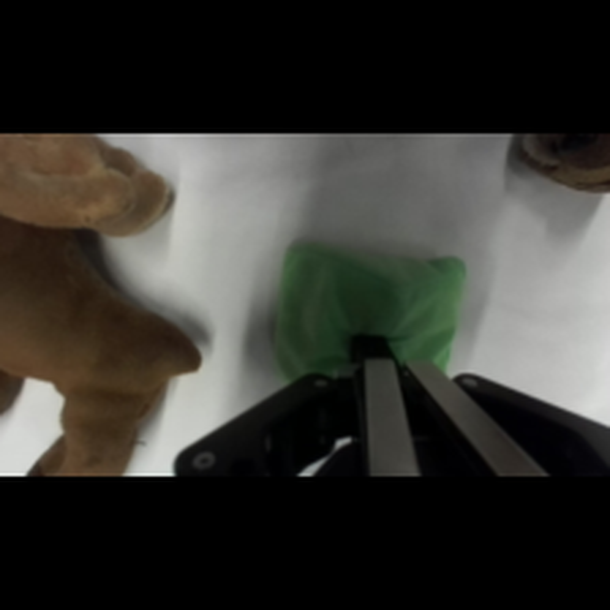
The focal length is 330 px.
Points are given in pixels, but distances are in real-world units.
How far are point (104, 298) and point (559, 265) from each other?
24.1 cm

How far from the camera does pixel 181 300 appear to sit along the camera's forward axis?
0.179 m

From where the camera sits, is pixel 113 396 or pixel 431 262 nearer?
pixel 113 396

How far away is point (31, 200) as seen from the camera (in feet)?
0.349

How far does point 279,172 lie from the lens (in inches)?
6.63

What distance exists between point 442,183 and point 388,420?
0.461 ft

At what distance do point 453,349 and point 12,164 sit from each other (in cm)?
21.7

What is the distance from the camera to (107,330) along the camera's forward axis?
142 millimetres

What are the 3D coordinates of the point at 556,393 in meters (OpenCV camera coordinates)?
(0.160, 0.054, 0.210)

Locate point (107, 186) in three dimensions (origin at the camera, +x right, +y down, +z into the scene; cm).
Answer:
(-7.2, -4.4, 11.9)

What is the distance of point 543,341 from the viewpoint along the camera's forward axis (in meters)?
0.201

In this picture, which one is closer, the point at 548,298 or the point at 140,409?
the point at 140,409

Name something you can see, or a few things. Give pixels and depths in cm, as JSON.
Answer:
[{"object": "brown plush toy", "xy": [83, 287], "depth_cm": 14.2}, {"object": "green triangle", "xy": [368, 317], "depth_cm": 14.7}]

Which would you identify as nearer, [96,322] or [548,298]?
[96,322]

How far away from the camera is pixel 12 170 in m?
0.106

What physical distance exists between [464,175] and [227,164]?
12.4 cm

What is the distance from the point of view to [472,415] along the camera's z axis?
0.289ft

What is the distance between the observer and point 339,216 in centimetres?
17.5
